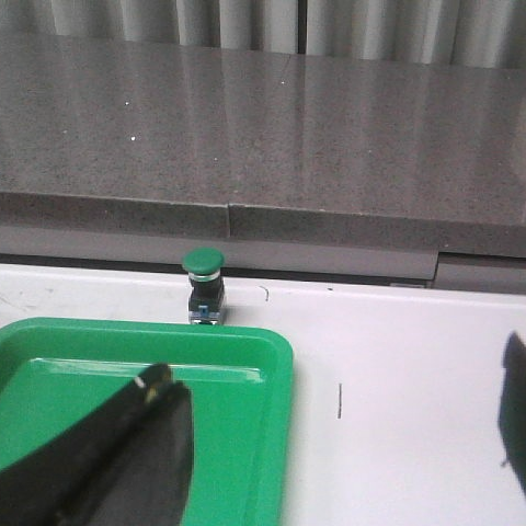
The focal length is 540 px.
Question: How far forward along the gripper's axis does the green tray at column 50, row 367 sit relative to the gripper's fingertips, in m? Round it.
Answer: 0.31 metres

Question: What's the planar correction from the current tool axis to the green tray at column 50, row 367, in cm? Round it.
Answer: 25 centimetres left / 19 centimetres down

